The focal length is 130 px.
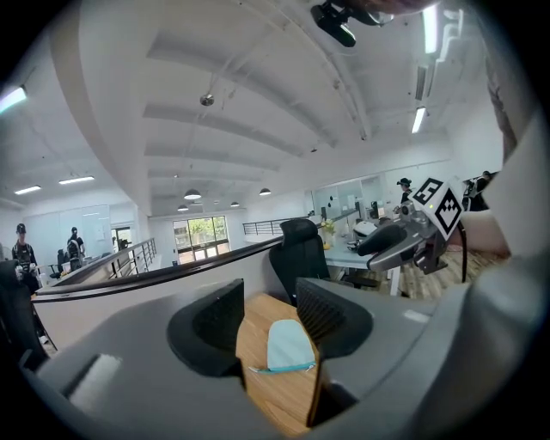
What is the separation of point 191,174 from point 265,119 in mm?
3585

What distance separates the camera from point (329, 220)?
59.04 inches

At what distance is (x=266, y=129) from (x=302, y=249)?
3.90 meters

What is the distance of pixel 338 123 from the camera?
3.17 metres

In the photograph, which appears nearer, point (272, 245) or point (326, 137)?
point (272, 245)

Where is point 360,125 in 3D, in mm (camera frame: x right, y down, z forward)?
(2572, -2662, 2845)

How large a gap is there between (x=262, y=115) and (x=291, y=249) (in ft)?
11.48

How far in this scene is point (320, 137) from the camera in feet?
12.08

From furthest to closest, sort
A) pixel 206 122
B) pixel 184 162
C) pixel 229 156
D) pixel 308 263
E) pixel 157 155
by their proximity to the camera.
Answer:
pixel 229 156, pixel 184 162, pixel 157 155, pixel 206 122, pixel 308 263

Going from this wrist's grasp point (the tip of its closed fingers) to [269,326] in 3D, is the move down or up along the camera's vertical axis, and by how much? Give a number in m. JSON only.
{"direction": "down", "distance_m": 0.403}

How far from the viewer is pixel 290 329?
37.2cm

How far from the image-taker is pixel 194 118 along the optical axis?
7.701 ft

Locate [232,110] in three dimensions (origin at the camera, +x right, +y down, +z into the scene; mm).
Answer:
(-924, -2545, 2483)

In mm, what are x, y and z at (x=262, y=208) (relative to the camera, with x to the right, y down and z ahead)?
(-452, -464, 6414)

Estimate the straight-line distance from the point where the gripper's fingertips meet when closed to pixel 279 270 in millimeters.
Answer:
712

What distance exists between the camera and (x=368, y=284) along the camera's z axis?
2.389ft

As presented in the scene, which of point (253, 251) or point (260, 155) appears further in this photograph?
point (260, 155)

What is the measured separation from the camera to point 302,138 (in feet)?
13.57

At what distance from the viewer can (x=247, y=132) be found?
3398 mm

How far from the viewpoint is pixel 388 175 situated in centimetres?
352.6

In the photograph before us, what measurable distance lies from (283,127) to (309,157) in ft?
7.29

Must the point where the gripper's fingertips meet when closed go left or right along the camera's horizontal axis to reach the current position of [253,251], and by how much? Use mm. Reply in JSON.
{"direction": "left", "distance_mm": 124}

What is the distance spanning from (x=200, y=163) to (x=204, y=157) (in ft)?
1.57

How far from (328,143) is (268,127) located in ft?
7.52

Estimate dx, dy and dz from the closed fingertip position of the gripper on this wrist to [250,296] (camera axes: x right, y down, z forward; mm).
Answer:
(-134, 418, 594)

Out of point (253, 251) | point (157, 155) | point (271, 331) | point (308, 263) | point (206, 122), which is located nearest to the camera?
point (271, 331)
